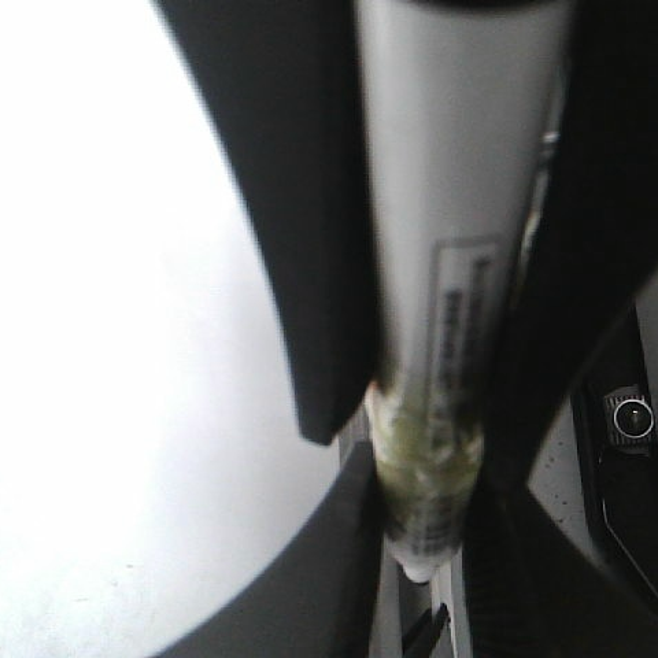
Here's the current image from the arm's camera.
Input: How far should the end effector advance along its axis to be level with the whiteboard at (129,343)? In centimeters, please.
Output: Roughly 10.0 cm
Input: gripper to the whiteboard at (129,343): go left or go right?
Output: Left
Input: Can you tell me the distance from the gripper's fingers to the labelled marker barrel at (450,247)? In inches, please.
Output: Roughly 2.6 in
